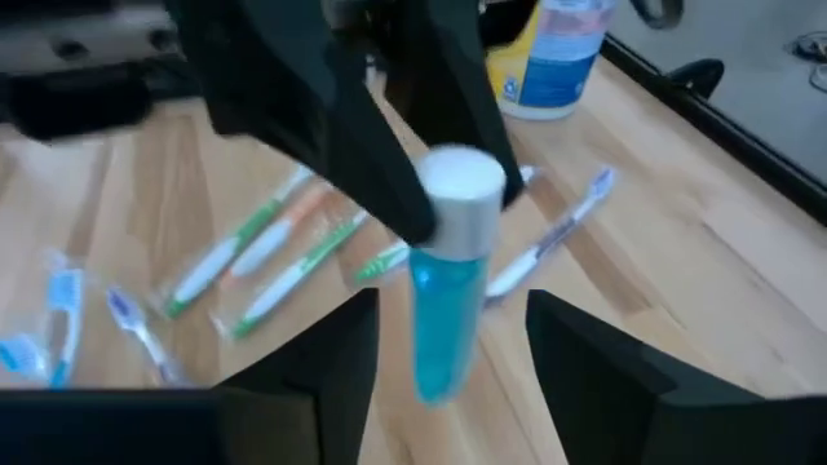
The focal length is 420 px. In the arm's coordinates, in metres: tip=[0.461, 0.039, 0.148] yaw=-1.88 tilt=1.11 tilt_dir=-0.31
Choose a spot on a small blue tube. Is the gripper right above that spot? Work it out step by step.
Small blue tube: at (451, 287)
Where the gripper would land: (450, 335)
Offset right in the image ≈ -0.001 m
Offset up in the image ≈ 0.005 m
Image right, in the arm's axes = (cos(yaw), sin(yaw)) = (cos(-1.88), sin(-1.88)) = (-0.304, -0.953)
Image up, in the arm's axes = (-sin(yaw), cos(yaw)) = (0.953, -0.304)
Move = offset right * image right + offset up * image up = -0.001 * (-0.304, -0.953) + 0.005 * (0.953, -0.304) = (0.005, -0.001) m
Goal = tip + move = (0.461, 0.039) + (0.005, -0.001) = (0.466, 0.038) m
Length of the move = sqrt(0.005^2 + (-0.001)^2) = 0.005 m
Lined up (within 0.02 m)? 0.005 < 0.02, so yes
